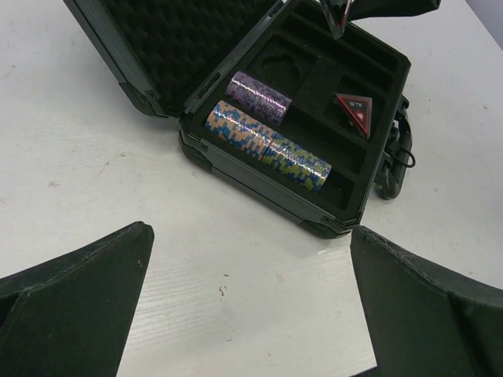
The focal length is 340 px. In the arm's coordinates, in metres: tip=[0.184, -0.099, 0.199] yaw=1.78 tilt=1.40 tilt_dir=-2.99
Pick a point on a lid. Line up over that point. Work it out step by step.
Lid: at (181, 34)
Going straight down, the gripper lands at: (190, 307)
Error right in the image ≈ -0.049 m
Error up in the image ≈ 0.244 m
Image right, in the arm's axes = (cos(yaw), sin(yaw)) = (cos(1.78), sin(1.78)) = (-0.208, 0.978)
Image up, in the arm's axes = (-sin(yaw), cos(yaw)) = (-0.978, -0.208)
Move = error right × image right + error up × image up = -0.049 × (-0.208, 0.978) + 0.244 × (-0.978, -0.208) = (-0.228, -0.099) m
New position = tip + move = (0.184, -0.099) + (-0.228, -0.099) = (-0.044, -0.198) m
Length of the move = √((-0.228)² + (-0.099)²) = 0.249 m
Lined up already (within 0.02 m)? 0.249 ≥ 0.02, so no
